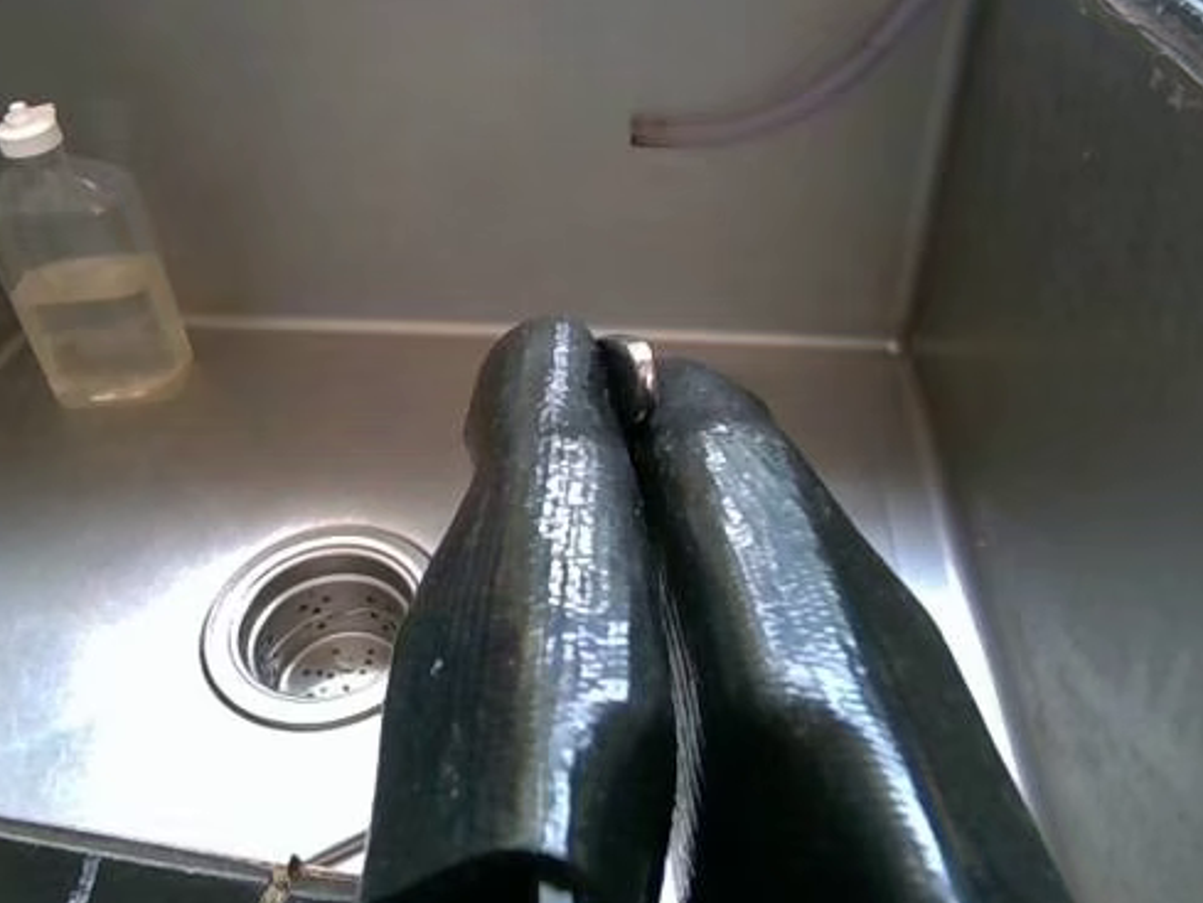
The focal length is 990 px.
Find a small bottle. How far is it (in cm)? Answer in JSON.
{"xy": [62, 220], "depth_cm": 49.4}
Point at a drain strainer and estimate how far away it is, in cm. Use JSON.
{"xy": [303, 626], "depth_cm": 43.6}
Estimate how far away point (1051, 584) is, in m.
0.298
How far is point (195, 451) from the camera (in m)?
0.520
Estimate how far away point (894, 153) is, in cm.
45.2
